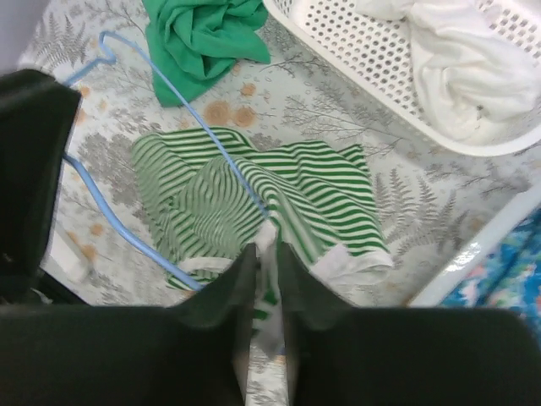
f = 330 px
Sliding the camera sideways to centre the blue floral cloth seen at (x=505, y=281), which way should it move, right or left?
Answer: right
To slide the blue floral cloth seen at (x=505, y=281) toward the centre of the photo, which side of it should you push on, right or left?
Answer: right
